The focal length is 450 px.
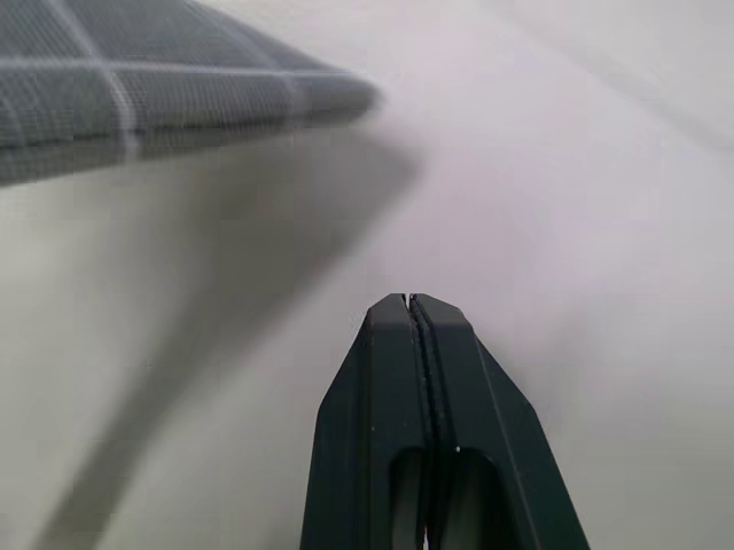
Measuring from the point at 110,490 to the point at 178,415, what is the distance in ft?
0.072

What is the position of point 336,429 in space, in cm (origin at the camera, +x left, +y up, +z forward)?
(0.3, -2.1, 6.1)

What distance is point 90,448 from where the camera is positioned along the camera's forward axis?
108mm

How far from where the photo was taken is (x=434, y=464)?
6.0 centimetres

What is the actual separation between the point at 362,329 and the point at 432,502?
2.9 centimetres

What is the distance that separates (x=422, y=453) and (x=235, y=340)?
0.240 ft

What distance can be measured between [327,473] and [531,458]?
0.086ft

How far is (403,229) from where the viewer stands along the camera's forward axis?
0.138 meters

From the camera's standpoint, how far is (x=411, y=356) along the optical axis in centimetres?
6.9

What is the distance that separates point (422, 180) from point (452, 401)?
3.77 inches

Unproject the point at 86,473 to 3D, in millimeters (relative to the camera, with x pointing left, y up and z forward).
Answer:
(65, -47, 106)

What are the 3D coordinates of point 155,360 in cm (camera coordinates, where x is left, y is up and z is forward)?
(5.3, -2.2, 11.6)

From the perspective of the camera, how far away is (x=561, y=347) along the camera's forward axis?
119mm

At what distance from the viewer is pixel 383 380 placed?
64 mm

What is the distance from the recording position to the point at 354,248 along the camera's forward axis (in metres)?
0.134

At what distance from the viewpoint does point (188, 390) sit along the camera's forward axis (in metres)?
0.113

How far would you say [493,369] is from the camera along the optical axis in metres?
0.068
